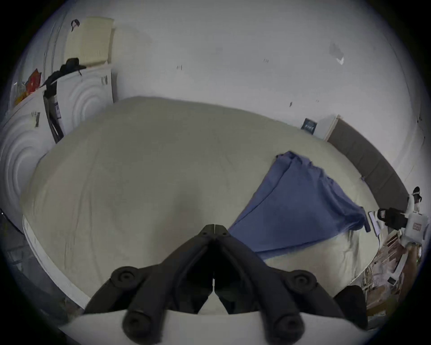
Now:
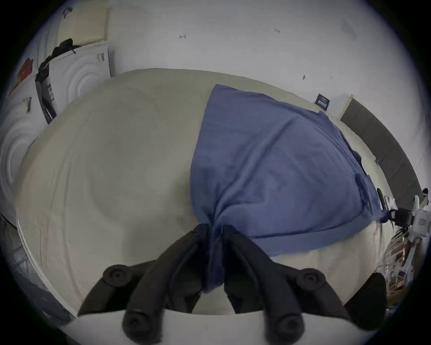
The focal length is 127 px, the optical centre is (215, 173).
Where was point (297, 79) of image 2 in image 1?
[284, 106]
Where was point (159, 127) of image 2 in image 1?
[161, 174]
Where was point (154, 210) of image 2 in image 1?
[161, 235]
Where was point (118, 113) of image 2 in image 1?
[127, 155]
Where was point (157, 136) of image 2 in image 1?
[160, 182]
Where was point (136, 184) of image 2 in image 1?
[149, 218]
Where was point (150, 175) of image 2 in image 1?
[158, 212]
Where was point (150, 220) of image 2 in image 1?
[159, 240]
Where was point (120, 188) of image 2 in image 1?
[138, 220]
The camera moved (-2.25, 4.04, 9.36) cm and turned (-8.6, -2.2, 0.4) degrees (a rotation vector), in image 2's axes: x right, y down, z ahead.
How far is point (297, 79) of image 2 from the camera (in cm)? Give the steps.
Match in image 1: (284, 106)
Lens distortion: too large to triangulate
Estimated depth ~ 70.4 cm
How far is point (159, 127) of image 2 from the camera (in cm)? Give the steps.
Match in image 1: (161, 174)
Lens distortion: too large to triangulate
Estimated depth ~ 20.1 cm
